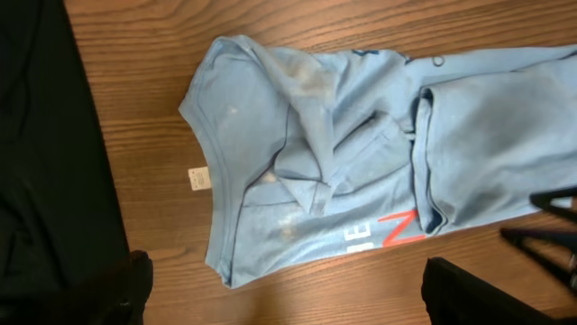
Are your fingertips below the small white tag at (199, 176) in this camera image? Yes.
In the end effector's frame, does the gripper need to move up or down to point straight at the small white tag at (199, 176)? down
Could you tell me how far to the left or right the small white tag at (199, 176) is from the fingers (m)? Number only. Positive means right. -0.104
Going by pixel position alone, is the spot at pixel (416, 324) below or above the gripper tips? Below.
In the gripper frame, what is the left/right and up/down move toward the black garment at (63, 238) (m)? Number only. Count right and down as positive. [-0.258, 0.151]
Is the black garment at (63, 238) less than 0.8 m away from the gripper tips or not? Yes.
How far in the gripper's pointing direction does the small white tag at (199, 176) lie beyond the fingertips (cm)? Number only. 22.6
